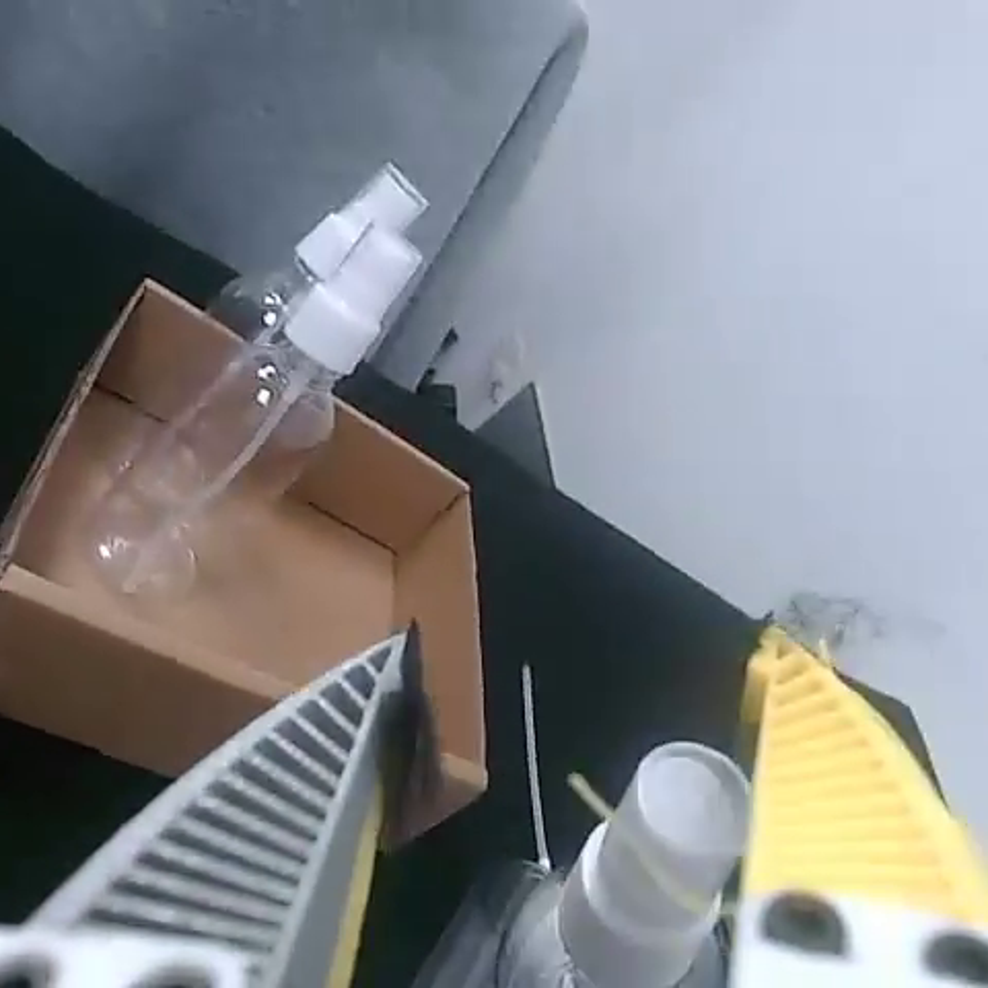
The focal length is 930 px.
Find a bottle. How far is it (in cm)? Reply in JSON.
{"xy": [248, 433], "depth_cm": 28.8}
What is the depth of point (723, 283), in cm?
117.5
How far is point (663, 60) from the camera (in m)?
1.530
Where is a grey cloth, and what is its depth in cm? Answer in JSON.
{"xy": [231, 118], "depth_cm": 53.0}
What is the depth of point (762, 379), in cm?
105.7
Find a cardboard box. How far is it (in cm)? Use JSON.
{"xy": [363, 554], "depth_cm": 41.9}
